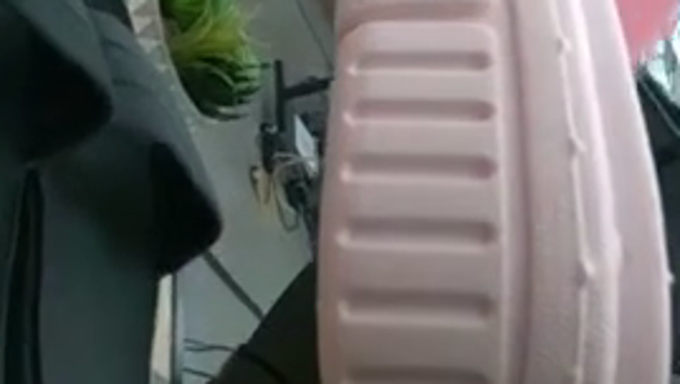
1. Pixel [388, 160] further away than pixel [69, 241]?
nope
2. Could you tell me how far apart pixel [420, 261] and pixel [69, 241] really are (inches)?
9.3 inches
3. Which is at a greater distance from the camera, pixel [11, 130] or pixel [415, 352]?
pixel [11, 130]
